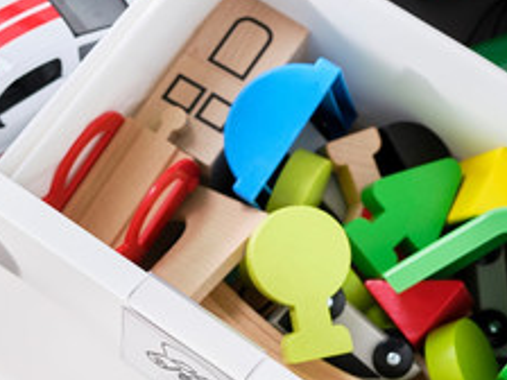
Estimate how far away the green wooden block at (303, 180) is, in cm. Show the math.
Endpoints: (301, 148), (276, 210)
Physical size ≈ 4.0 cm
Size in pixels = √((301 − 276)² + (210 − 148)²) = 67 px
Focal length ≈ 1920 px
Distance from the camera = focal length × physical size ÷ size in pixels = 1920 × 4.0 ÷ 67 = 114.6 cm
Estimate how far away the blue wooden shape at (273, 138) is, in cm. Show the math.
Endpoints: (228, 170), (341, 69)
Physical size ≈ 9.2 cm
Size in pixels = √((341 − 228)² + (170 − 69)²) = 152 px
Distance from the camera = focal length × physical size ÷ size in pixels = 1920 × 9.2 ÷ 152 = 116.2 cm
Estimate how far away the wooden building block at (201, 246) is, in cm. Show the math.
Endpoints: (233, 199), (181, 294)
Physical size ≈ 6.4 cm
Size in pixels = √((233 − 181)² + (294 − 199)²) = 108 px
Distance from the camera = focal length × physical size ÷ size in pixels = 1920 × 6.4 ÷ 108 = 113.8 cm
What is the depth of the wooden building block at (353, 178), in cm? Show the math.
Endpoints: (354, 132), (354, 218)
Physical size ≈ 5.3 cm
Size in pixels = 218 − 132 = 86 px
Distance from the camera = focal length × physical size ÷ size in pixels = 1920 × 5.3 ÷ 86 = 118.3 cm
